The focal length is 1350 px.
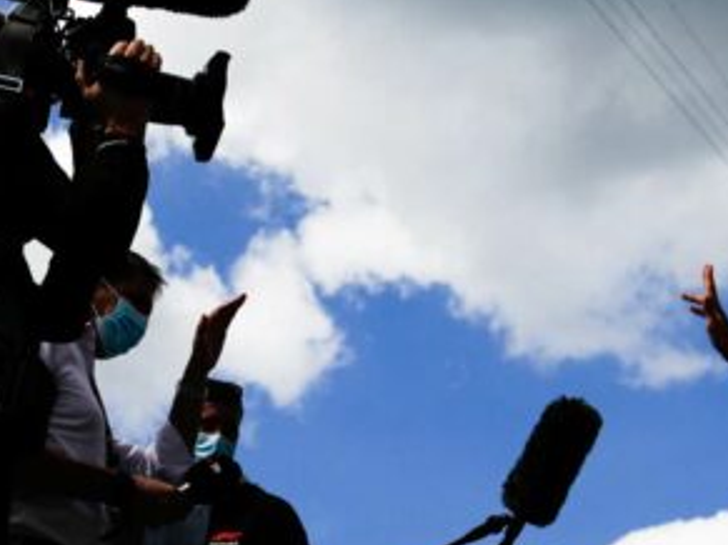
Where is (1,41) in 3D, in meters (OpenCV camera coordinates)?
(-0.62, -0.40, 2.36)

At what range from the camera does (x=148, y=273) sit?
4.04 m

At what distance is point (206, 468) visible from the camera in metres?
3.39

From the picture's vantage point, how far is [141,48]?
254 centimetres

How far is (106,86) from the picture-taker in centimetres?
248

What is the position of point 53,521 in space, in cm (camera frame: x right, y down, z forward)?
(-70, 56, 307)

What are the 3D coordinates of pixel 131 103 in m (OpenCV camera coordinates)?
(-0.42, -0.31, 2.47)

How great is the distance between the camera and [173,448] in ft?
13.3

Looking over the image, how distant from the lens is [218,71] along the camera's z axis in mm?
2629

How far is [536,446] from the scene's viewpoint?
11.8 ft

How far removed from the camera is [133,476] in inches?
126

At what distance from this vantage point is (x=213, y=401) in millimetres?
4877
